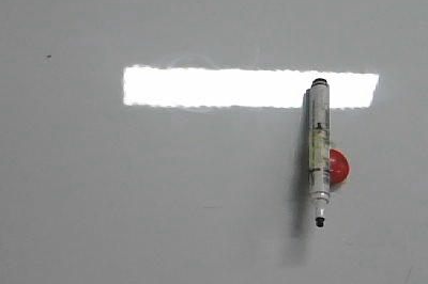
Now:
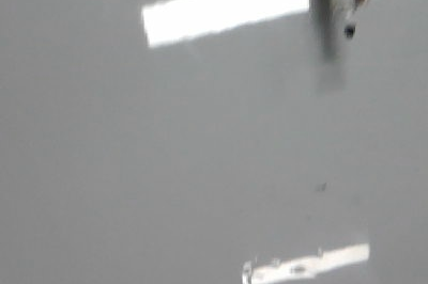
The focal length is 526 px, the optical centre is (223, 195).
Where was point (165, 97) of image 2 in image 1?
[150, 240]
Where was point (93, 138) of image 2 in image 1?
[76, 266]
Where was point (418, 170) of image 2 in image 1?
out of view
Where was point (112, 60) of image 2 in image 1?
[111, 196]
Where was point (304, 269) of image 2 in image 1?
out of view
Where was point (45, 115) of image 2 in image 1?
[37, 236]
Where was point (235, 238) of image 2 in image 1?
out of view
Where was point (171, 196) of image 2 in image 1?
out of view
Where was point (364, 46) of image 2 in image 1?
[329, 229]
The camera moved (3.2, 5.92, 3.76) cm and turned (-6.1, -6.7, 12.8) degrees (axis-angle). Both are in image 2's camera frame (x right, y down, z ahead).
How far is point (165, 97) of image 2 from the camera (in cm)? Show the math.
Same point in image 1: (150, 240)
Lens distortion: small
Corrected for the turn = (150, 240) rotated by (6.1, 6.7, -12.8) degrees = (217, 192)
Shift in y = 192 − 97 = 95 px
Pixels from centre = 192 − 195 = -3 px
Depth = (focal length × move down − pixels from centre × move ahead) ÷ shift = (526 × 5.92 − (-3) × 3.76) ÷ 95 = (3113.92 − (-11.28)) ÷ 95 = 3125.2 ÷ 95 = 32.9 cm
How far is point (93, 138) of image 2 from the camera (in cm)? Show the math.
Same point in image 1: (76, 266)
Lens distortion: small
Corrected for the turn = (76, 266) rotated by (6.1, 6.7, -12.8) degrees = (154, 232)
Shift in y = 232 − 138 = 94 px
Pixels from centre = 232 − 195 = 37 px
Depth = (focal length × move down − pixels from centre × move ahead) ÷ shift = (526 × 5.92 − 37 × 3.76) ÷ 94 = (3113.92 − 139.12) ÷ 94 = 2974.8 ÷ 94 = 31.6 cm
